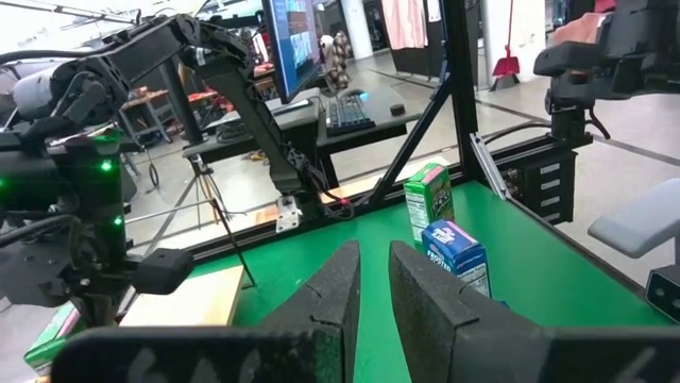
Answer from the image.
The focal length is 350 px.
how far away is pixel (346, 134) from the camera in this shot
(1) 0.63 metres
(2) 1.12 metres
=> 2
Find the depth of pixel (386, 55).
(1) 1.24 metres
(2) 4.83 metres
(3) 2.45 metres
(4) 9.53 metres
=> 2
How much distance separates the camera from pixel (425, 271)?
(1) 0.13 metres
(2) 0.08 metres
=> 2
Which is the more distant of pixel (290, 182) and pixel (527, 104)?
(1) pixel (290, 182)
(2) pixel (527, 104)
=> 2
